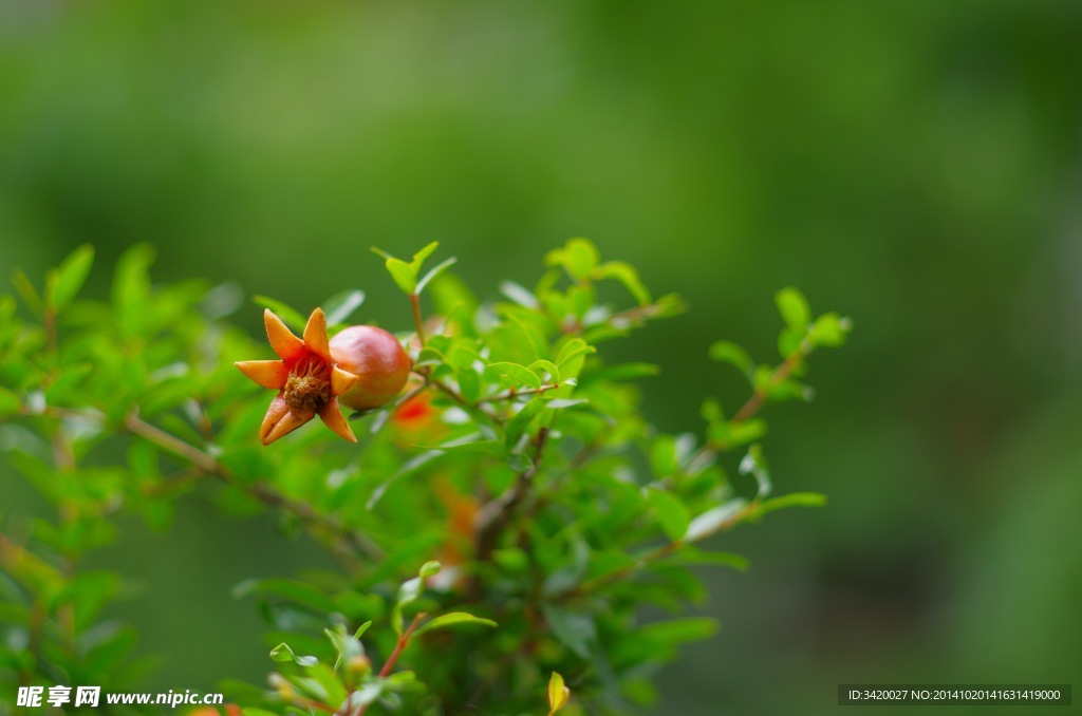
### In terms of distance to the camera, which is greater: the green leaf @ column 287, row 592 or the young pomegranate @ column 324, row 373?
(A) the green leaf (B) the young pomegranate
A

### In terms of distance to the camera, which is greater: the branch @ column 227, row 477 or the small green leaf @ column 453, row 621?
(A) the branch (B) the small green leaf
A

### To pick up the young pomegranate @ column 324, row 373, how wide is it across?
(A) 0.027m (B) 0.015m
A

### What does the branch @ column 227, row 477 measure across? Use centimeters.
0.3cm.

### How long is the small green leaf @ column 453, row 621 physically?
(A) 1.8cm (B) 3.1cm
A

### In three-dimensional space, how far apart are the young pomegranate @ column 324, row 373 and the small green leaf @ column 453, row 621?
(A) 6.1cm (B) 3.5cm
A

